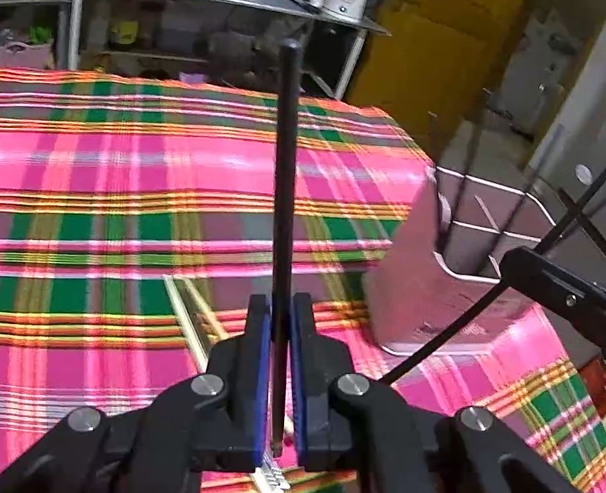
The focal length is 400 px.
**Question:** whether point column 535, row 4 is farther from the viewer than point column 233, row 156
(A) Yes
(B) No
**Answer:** (A) Yes

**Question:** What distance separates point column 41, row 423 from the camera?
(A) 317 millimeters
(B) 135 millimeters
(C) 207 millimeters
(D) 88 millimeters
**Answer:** (C) 207 millimeters

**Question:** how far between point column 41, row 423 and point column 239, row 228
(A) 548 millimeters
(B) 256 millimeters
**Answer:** (B) 256 millimeters

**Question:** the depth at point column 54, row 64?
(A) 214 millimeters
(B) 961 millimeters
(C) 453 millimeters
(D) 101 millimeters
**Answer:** (B) 961 millimeters

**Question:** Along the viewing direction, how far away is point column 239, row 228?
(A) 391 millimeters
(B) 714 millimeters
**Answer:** (A) 391 millimeters

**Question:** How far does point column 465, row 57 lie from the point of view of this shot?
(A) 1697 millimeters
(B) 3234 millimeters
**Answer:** (A) 1697 millimeters

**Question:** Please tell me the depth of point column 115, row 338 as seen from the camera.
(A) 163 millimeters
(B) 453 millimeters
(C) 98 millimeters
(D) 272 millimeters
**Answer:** (D) 272 millimeters

